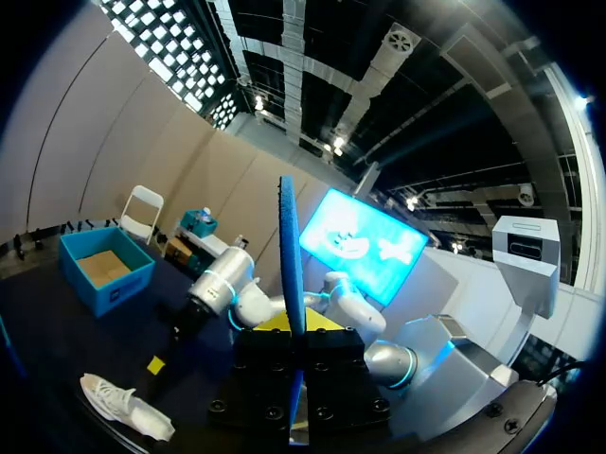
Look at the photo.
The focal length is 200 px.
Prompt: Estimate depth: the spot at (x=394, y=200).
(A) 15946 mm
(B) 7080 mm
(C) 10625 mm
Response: (B)

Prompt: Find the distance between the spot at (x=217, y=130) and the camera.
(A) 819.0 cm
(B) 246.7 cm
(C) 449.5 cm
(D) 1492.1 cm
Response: (B)

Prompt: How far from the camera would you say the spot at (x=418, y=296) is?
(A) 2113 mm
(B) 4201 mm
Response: (A)

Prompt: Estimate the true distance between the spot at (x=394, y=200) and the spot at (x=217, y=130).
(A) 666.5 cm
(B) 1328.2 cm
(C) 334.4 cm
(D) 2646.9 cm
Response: (A)

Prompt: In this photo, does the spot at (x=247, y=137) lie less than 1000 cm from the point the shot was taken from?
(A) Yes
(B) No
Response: (A)

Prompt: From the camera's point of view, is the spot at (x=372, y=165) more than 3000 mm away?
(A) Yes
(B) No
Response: (A)

